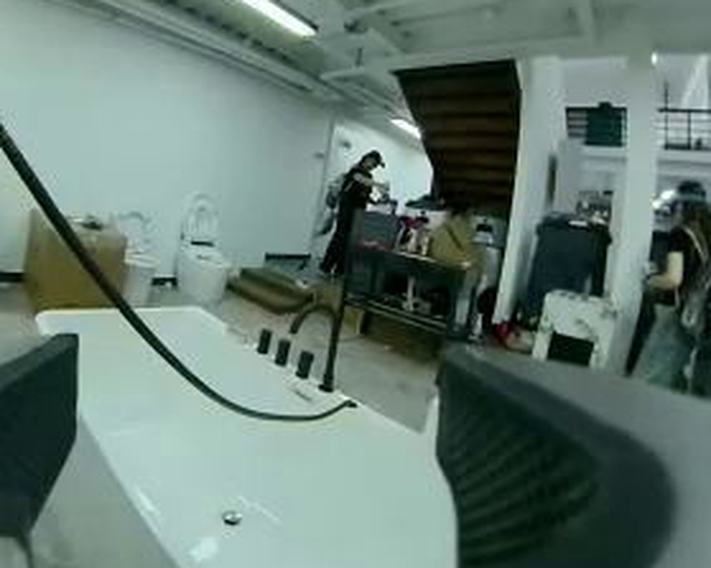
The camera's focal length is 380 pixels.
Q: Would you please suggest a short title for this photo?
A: White Bathtub in a Busy Workshop
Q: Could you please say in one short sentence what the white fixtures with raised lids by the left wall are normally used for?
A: They are toilets, normally used for disposing of human waste.
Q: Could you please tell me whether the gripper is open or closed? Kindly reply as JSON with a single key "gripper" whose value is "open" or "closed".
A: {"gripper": "open"}
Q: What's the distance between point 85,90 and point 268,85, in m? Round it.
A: ~2.2 m
